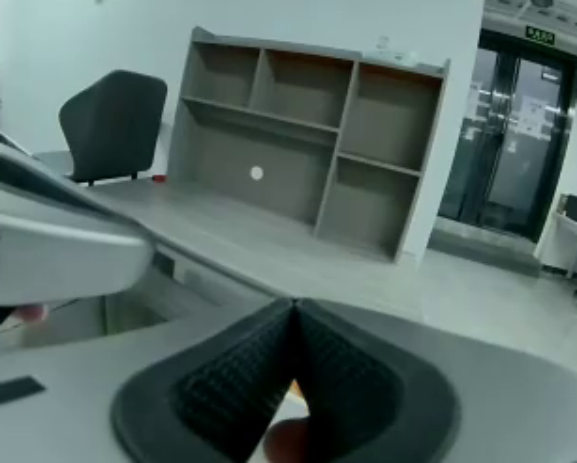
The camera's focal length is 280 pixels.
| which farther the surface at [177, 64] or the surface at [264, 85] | surface at [177, 64] |
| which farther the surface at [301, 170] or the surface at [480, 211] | surface at [480, 211] |
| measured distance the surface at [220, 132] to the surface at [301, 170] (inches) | 14.4 |
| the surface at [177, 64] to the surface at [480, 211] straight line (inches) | 141.7 |
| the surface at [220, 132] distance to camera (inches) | 41.4 |
